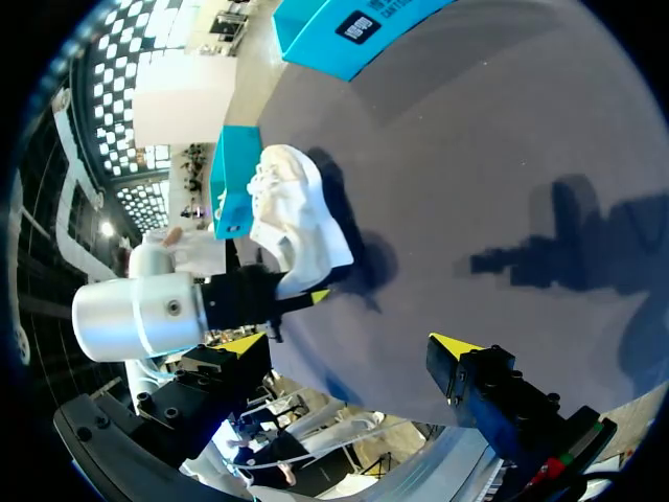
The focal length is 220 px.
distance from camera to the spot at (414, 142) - 260mm
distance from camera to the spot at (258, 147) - 636mm
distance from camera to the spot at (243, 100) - 3225mm
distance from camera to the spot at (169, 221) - 5466mm
